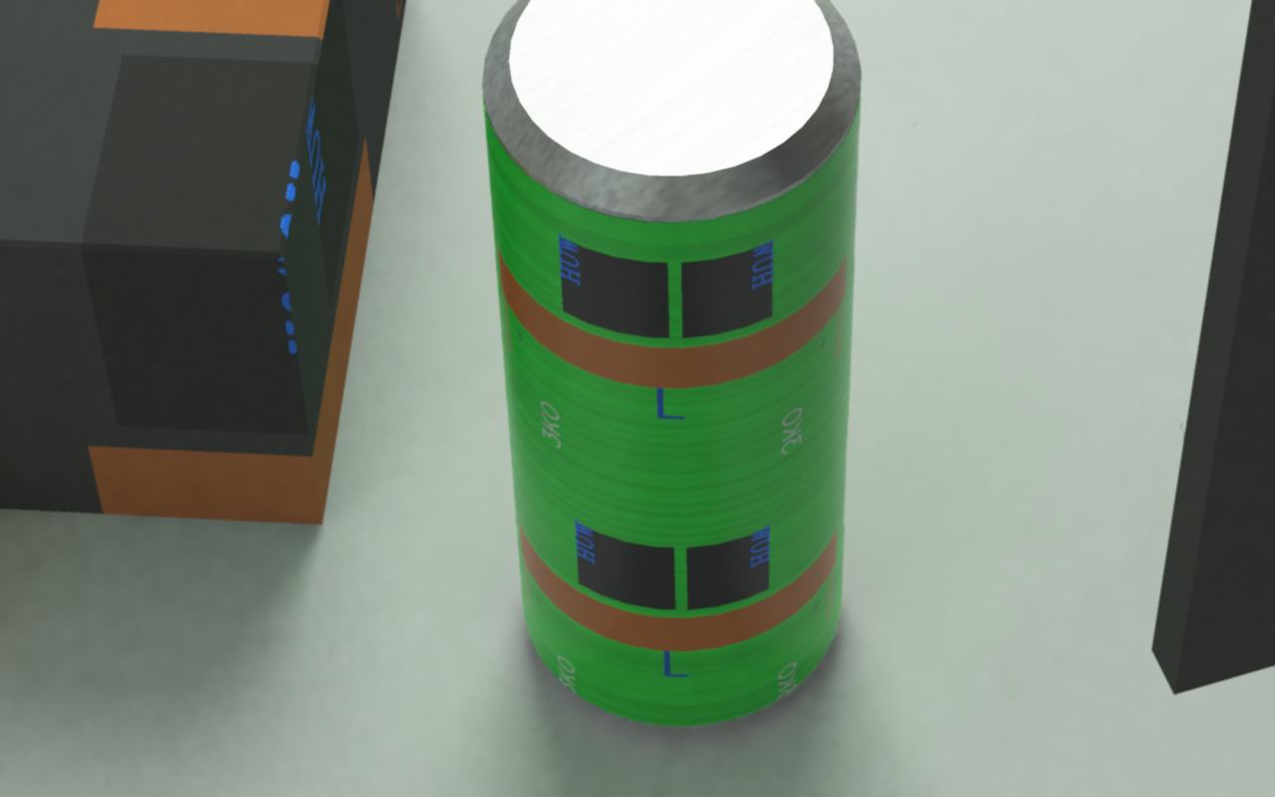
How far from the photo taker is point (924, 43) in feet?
2.301

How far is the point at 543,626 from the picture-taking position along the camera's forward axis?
0.600m

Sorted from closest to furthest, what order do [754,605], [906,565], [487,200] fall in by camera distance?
[754,605] → [906,565] → [487,200]

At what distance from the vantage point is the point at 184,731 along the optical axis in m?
0.609

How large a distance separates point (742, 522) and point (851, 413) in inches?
3.55

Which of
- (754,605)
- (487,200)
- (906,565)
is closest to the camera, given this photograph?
(754,605)

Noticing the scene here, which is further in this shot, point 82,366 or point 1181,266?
point 1181,266

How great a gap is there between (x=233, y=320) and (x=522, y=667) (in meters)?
0.077

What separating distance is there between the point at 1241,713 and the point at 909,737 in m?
0.054

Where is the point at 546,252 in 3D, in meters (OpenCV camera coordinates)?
(-0.013, -0.020, 0.519)

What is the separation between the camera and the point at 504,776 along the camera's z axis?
0.602m

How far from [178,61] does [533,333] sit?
0.328 ft

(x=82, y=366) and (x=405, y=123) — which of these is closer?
(x=82, y=366)

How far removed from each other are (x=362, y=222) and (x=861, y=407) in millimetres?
96

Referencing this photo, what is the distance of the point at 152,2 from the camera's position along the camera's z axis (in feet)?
2.010

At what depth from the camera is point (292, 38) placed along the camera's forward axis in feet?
1.991

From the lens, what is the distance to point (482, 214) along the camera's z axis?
0.677 m

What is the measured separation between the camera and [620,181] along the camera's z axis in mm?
503

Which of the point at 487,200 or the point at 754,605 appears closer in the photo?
the point at 754,605

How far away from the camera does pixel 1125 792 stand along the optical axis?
598mm

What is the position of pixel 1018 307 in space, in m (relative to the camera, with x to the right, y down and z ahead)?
(0.068, -0.016, 0.661)

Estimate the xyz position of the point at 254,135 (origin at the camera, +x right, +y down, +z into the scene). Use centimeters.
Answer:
(-6.1, -4.2, 59.4)

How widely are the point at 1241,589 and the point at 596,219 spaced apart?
10.0 centimetres
